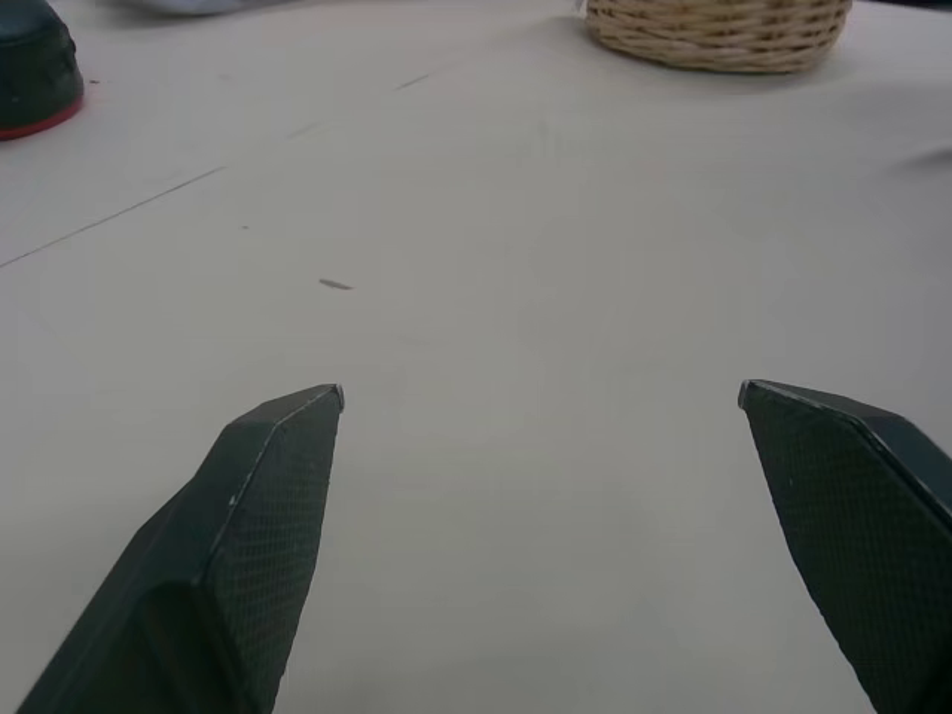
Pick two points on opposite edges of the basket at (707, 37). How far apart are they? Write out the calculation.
Physical size ≈ 17.1 cm
Opposite edges: (591, 37), (838, 37)
Apparent size = 838 - 591 = 247 px
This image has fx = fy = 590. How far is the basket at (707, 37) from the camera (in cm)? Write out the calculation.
Depth = focal length × physical size / apparent size = 590 × 17.1 / 247 = 40.8 cm
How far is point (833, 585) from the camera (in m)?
0.076
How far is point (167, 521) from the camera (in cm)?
6.1
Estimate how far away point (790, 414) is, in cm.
8.7
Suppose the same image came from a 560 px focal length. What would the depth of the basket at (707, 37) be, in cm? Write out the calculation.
Depth = focal length × physical size / apparent size = 560 × 17.1 / 247 = 38.8 cm
